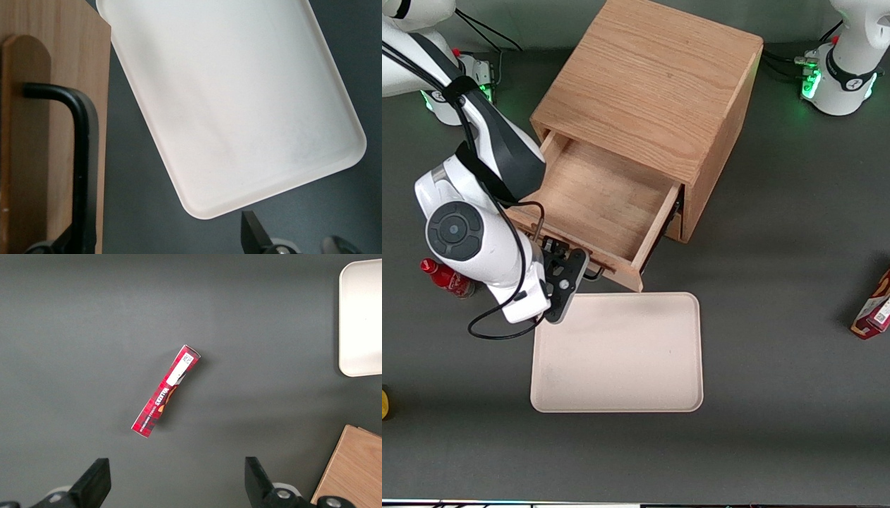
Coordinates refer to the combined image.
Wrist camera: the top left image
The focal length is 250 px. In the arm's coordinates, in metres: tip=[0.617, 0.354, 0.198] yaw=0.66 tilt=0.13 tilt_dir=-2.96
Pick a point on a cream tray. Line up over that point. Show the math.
Cream tray: at (230, 87)
Where the gripper would land: (193, 157)
Offset right in the picture ≈ 0.056 m
Offset up in the picture ≈ 0.102 m
Picture right, in the arm's axes = (cos(yaw), sin(yaw)) = (cos(0.66), sin(0.66)) = (0.790, 0.613)
Picture up, in the arm's axes = (-sin(yaw), cos(yaw)) = (-0.613, 0.790)
Move = offset right · picture right + offset up · picture up = 0.056 · (0.790, 0.613) + 0.102 · (-0.613, 0.790) = (-0.018, 0.115) m
Target = tip + move = (0.617, 0.354) + (-0.018, 0.115) = (0.599, 0.469) m
Length of the move = √((-0.018)² + 0.115²) = 0.116 m
Lined up before the move (within 0.02 m)? 0.116 ≥ 0.02, so no
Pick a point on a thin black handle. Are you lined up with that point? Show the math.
Thin black handle: at (84, 170)
Where the gripper would land: (193, 157)
Offset right in the picture ≈ -0.029 m
Offset up in the picture ≈ 0.039 m (measured in the arm's xy plane; from this camera angle, the point appears below the landing spot)
Picture right, in the arm's axes = (cos(yaw), sin(yaw)) = (cos(0.66), sin(0.66)) = (0.790, 0.613)
Picture up, in the arm's axes = (-sin(yaw), cos(yaw)) = (-0.613, 0.790)
Move = offset right · picture right + offset up · picture up = -0.029 · (0.790, 0.613) + 0.039 · (-0.613, 0.790) = (-0.047, 0.013) m
Target = tip + move = (0.617, 0.354) + (-0.047, 0.013) = (0.570, 0.367) m
Length of the move = √((-0.047)² + 0.013²) = 0.049 m
Lined up (within 0.02 m)? 0.049 ≥ 0.02, so no
